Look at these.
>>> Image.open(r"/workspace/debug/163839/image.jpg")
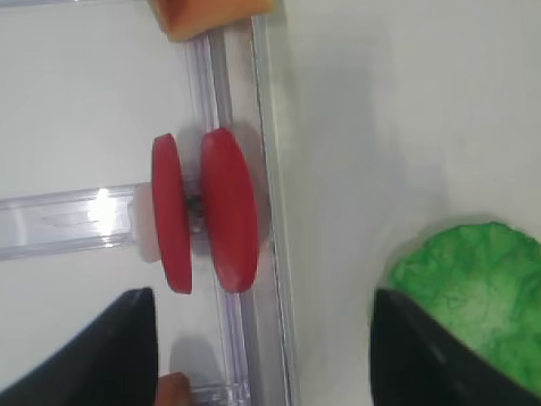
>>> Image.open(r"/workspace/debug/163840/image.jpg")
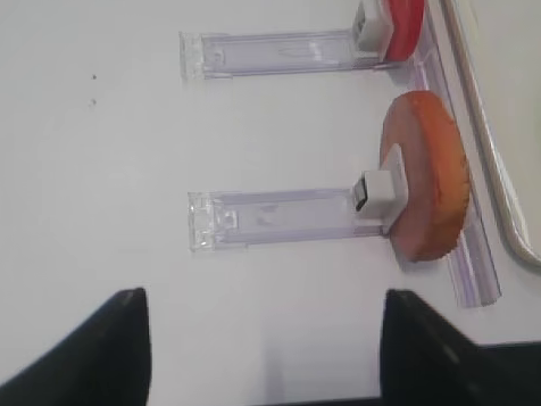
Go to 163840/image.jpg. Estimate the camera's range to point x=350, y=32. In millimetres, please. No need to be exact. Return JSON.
{"answer_mm": 416}

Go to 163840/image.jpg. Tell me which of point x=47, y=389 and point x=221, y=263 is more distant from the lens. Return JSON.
{"answer": "point x=221, y=263"}

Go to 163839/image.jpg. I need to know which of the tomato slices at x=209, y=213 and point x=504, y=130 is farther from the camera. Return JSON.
{"answer": "point x=504, y=130"}

